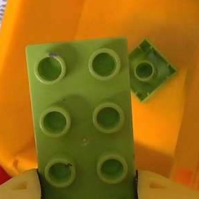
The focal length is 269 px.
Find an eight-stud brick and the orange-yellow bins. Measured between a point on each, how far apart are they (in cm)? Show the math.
Eight-stud brick: pixel (82, 119), depth ≈ 8.3 cm
Orange-yellow bins: pixel (50, 10), depth ≈ 18.0 cm
Difference in the image plane ≈ 6.5 cm
Depth difference = 18.0 - 8.3 = 9.7 cm
Total distance = √(difference in the image plane² + depth difference²) = √(6.5² + 9.7²) = 11.7 cm
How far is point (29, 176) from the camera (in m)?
0.09
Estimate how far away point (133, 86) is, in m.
0.18
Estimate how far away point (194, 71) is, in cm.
11.6
